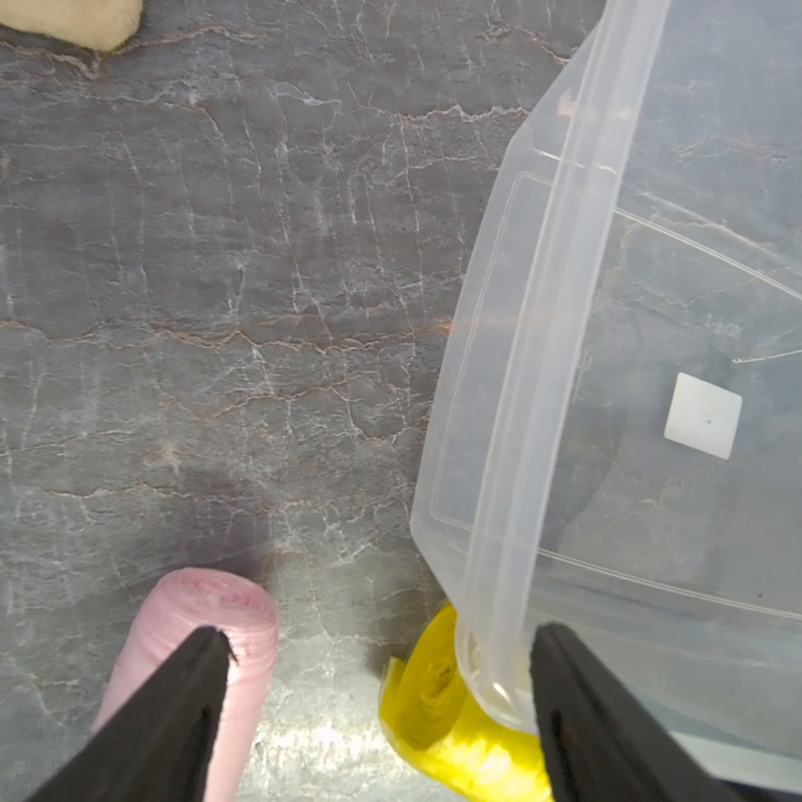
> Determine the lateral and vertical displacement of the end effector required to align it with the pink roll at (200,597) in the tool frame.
left 5.3 cm, down 2.8 cm
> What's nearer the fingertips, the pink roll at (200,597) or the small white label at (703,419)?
pink roll
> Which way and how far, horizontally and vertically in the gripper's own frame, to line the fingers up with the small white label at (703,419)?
right 16.4 cm, down 2.2 cm
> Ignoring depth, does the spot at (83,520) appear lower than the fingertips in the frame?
no
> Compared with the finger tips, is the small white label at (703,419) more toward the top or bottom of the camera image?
top
